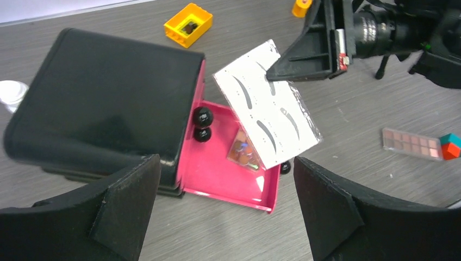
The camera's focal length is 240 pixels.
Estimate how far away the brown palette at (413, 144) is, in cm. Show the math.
Real span: about 13.9 cm
Endpoints: (382, 138), (441, 150)
Span in pixels = sqrt((441 - 382)^2 + (150 - 138)^2) = 60 px
Distance = focal length * real span / span in pixels = 240 * 13.9 / 60 = 55.6 cm
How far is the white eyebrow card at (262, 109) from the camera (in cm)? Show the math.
Real span: about 8.4 cm
Endpoints: (240, 122), (296, 90)
Span in pixels = sqrt((296 - 240)^2 + (122 - 90)^2) = 64 px
Distance = focal length * real span / span in pixels = 240 * 8.4 / 64 = 31.5 cm
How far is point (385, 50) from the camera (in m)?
0.295
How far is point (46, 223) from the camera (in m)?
0.057
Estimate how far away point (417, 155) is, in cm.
51.3
